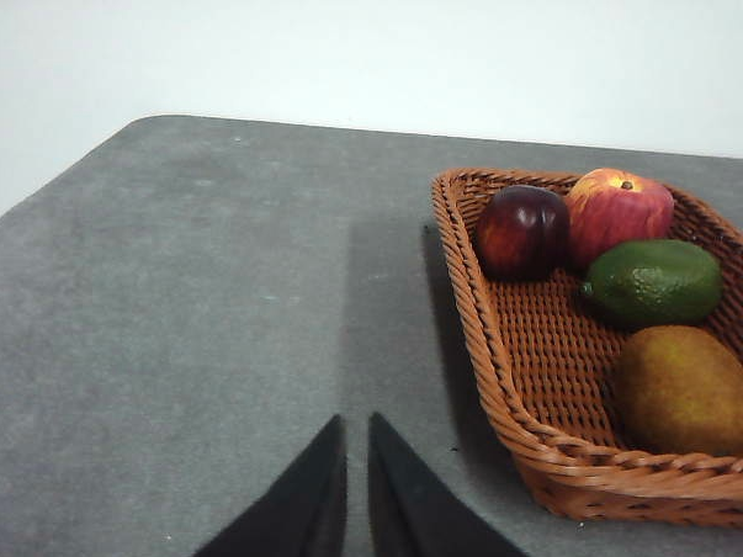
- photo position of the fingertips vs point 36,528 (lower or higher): higher
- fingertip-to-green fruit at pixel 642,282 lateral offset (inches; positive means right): 6.4
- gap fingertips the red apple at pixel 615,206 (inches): 11.9
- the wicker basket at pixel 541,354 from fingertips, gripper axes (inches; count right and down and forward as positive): 4.1, 2.9, 7.4
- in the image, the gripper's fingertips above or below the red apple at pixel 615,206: below
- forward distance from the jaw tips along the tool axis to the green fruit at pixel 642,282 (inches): 7.9
